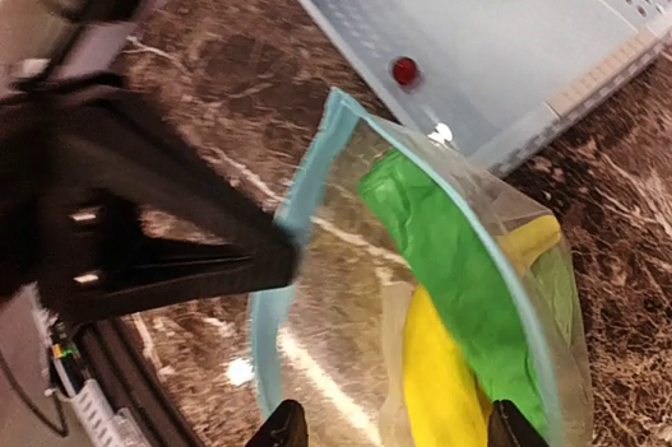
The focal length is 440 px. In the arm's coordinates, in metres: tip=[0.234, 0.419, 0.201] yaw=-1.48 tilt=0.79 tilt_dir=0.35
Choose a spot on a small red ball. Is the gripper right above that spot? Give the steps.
Small red ball: pixel (403, 69)
Spot straight below the gripper: (472, 368)
Error right in the image ≈ -0.037 m
Error up in the image ≈ 0.209 m
Image right, in the arm's axes = (cos(yaw), sin(yaw)) = (cos(-1.48), sin(-1.48)) = (0.091, -0.996)
Image up, in the arm's axes = (-sin(yaw), cos(yaw)) = (0.996, 0.091)
Move = error right × image right + error up × image up = -0.037 × (0.091, -0.996) + 0.209 × (0.996, 0.091) = (0.205, 0.056) m
New position = tip + move = (0.234, 0.419) + (0.205, 0.056) = (0.439, 0.475) m
Distance to move = √(0.205² + 0.056²) = 0.213 m
Lined up (within 0.02 m)? 0.213 ≥ 0.02, so no
